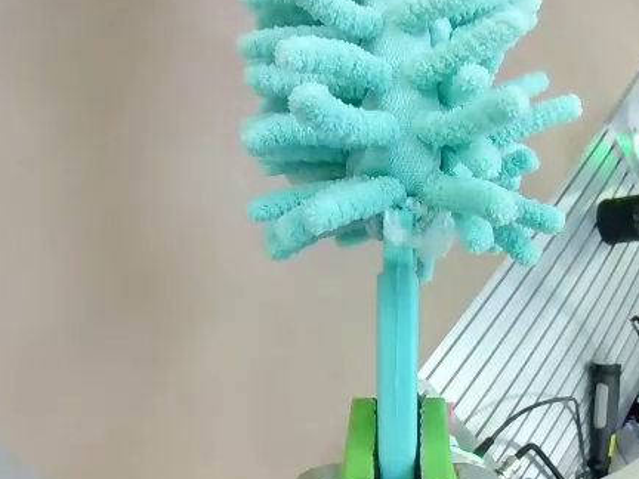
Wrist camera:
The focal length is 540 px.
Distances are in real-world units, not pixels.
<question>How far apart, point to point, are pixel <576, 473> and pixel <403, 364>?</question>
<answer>807 millimetres</answer>
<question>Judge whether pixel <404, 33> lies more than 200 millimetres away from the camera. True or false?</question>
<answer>False</answer>
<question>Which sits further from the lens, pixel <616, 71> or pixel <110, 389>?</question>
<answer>Pixel <616, 71></answer>
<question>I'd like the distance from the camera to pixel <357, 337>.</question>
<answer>427 millimetres</answer>
